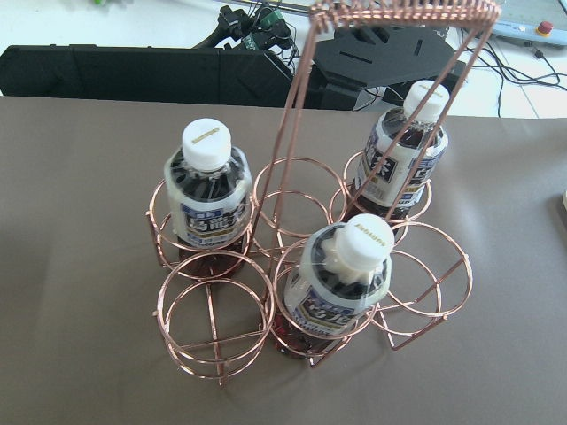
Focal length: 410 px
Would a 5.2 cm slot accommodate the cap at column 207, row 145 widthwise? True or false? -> True.
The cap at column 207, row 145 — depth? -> 258 mm.
